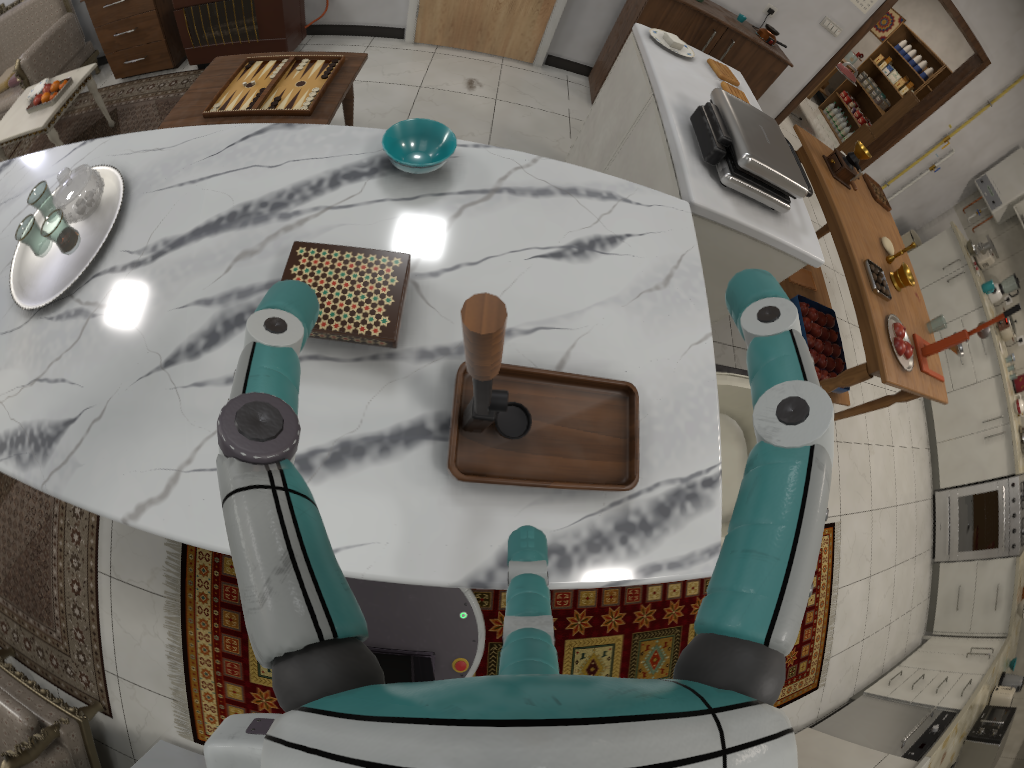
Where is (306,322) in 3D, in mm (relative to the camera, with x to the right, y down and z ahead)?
(-49, -15, 91)

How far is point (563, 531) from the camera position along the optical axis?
51.5cm

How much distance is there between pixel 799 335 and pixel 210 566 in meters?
1.60

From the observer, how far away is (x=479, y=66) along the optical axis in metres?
2.03

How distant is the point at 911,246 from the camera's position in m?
1.13

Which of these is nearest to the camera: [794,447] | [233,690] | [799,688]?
[794,447]

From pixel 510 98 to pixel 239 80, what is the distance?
1.47 metres

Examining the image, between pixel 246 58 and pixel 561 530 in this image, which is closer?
pixel 561 530

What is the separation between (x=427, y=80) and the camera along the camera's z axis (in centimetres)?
189.4

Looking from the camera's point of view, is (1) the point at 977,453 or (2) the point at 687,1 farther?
(1) the point at 977,453

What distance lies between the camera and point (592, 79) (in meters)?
2.16

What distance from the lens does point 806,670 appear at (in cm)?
147.3

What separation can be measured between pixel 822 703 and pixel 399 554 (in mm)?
2760

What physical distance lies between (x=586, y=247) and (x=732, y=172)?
1.523 ft

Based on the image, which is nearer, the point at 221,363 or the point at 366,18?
the point at 221,363

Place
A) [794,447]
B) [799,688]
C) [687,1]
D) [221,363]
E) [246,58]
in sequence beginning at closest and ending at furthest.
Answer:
[794,447], [221,363], [246,58], [687,1], [799,688]

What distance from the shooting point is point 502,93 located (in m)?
1.99

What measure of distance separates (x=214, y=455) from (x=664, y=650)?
1673mm

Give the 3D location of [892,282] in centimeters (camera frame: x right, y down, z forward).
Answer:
(163.3, -43.5, 122.4)

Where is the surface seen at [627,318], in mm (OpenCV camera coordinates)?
(180, -102, 629)

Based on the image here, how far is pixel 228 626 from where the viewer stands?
3.357 ft

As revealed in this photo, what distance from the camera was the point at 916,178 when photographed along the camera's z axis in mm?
2168

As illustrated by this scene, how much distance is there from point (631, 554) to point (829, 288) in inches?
112.64
